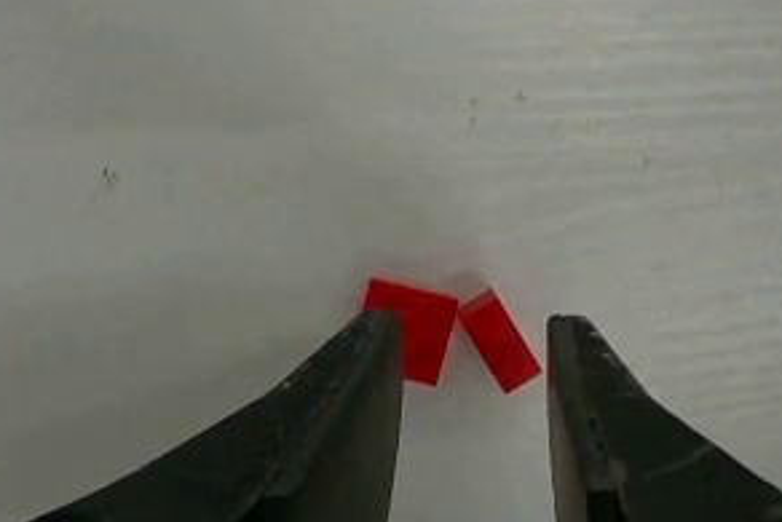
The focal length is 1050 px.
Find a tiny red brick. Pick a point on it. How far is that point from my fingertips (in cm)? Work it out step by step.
Where the fingertips would meet: pixel (486, 332), depth ≈ 14.9 cm
Tiny red brick: pixel (488, 325), depth ≈ 18.1 cm
Ahead = object depth − fingertip depth = 18.1 − 14.9 = 3.2 cm
Right of the fingertips ≈ -0.1 cm
Down from the fingertips ≈ 0.2 cm
Straight-line distance = √(ahead² + right² + down²) = √(3.2² + (-0.1)² + 0.2²) = 3.2 cm
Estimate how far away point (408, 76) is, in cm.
18.0
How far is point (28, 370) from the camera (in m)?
0.177
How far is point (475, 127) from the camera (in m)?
0.182
